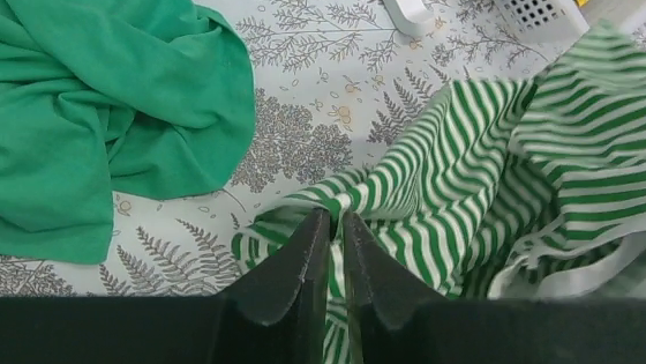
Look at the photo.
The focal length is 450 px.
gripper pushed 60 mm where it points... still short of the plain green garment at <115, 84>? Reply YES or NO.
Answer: YES
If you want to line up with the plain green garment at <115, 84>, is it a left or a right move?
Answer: Left
